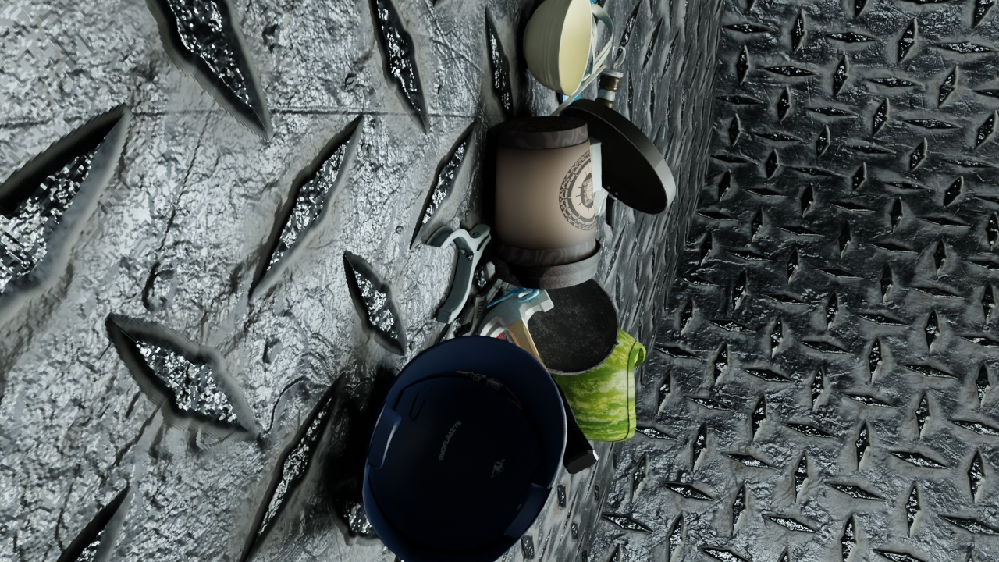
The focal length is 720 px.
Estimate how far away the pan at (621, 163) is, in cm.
118.5
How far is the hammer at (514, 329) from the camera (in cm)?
100.7
